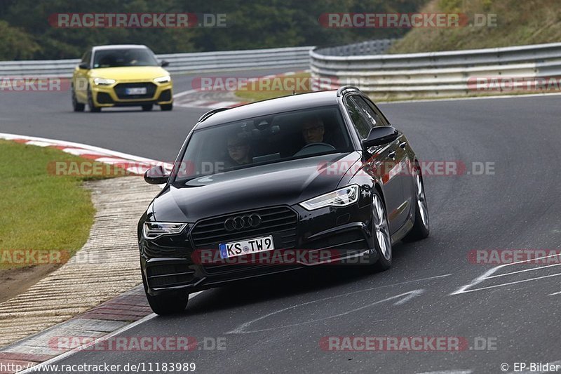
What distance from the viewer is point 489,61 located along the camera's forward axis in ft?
166

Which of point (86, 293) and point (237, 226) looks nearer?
point (237, 226)

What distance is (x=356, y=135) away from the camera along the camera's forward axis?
19.7 metres

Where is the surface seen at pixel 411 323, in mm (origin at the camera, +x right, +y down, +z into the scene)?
(842, 872, 14523)

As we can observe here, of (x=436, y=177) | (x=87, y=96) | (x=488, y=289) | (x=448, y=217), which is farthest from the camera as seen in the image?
(x=87, y=96)

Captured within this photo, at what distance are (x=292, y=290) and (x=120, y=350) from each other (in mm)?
2654

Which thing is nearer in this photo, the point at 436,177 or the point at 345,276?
the point at 345,276

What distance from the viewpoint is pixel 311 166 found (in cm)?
1834

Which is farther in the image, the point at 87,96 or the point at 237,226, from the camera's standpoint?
the point at 87,96

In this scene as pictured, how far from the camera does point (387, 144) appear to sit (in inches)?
817

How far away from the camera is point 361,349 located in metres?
13.6

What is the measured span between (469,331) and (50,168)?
23991 millimetres

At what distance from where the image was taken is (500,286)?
1620 cm

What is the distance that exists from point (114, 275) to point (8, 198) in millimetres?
10792

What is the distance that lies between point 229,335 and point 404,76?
39.8 meters

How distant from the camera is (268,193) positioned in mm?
17281

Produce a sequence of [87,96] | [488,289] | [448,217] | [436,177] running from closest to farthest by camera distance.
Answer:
[488,289], [448,217], [436,177], [87,96]

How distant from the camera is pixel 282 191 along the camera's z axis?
17.3 m

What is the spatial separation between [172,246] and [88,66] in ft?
131

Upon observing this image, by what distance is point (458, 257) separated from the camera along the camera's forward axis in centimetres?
1922

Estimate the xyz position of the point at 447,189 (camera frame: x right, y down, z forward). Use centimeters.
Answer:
(202, 3, 2747)

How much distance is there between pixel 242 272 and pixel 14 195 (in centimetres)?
1572

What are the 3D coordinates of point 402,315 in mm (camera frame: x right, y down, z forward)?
(808, 852, 15047)
